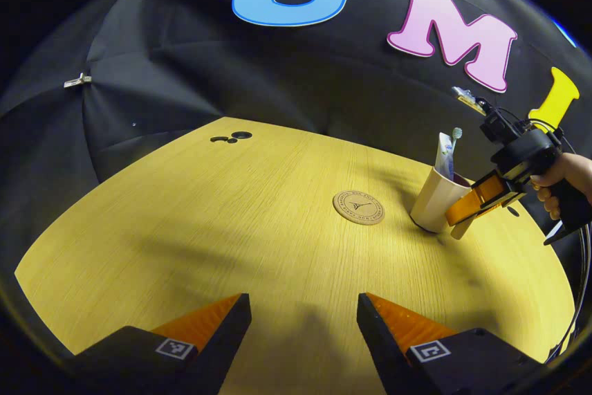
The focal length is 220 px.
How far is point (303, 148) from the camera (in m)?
0.522
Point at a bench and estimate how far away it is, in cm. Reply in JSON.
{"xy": [252, 223], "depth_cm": 29.4}
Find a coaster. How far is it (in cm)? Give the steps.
Location: (358, 207)
Endpoints: (332, 198), (383, 215)
Apparent size = √((383 − 332)² + (215 − 198)²) = 54 px
True size ≈ 9.3 cm
Depth = focal length × true size / apparent size = 220 × 9.3 / 54 = 37.9 cm
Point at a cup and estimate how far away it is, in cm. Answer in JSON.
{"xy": [436, 199], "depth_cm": 30.7}
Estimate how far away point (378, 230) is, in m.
0.321
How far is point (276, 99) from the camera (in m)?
0.550
